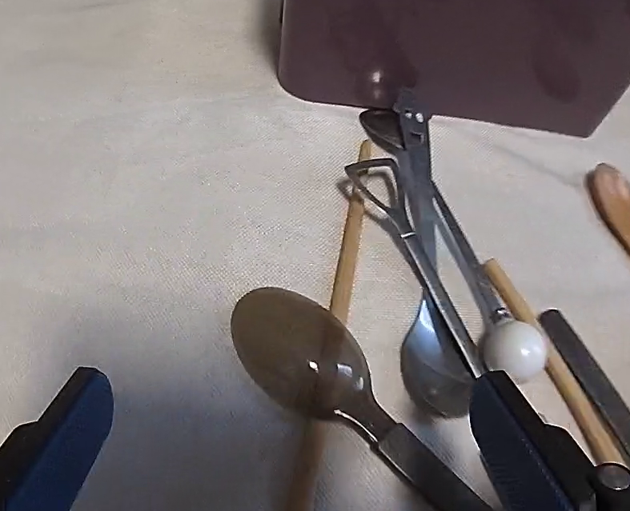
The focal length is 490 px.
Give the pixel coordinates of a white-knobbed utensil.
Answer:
[513, 346]

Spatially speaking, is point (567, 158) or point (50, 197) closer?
point (50, 197)

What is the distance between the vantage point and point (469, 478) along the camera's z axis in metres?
0.139

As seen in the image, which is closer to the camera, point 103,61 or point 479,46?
point 479,46

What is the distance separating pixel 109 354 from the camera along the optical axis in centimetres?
14.4

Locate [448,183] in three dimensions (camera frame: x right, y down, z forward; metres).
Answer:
(0.056, -0.030, 0.201)

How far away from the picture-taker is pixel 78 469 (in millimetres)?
85

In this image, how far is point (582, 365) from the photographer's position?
0.533 feet

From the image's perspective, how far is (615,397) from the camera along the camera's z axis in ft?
0.514

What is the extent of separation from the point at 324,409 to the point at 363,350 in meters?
0.024

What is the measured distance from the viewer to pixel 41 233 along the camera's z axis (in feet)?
0.528

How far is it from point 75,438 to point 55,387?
0.194ft

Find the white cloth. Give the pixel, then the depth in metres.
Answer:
(49, 174), 0.175 metres

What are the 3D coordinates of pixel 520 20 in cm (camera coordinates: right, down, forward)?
(8.6, -9.5, 17.3)

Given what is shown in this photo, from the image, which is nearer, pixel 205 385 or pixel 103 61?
pixel 205 385

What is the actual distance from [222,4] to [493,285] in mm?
206

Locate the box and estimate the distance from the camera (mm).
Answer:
(473, 14), 172 mm

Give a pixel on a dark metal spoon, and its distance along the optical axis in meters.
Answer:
(297, 358), 0.152 meters

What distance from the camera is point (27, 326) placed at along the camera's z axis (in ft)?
0.469

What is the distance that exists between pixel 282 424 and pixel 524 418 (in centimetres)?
7.6

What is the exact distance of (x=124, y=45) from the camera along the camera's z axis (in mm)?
221

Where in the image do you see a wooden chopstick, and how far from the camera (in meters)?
(348, 261), 0.174 meters
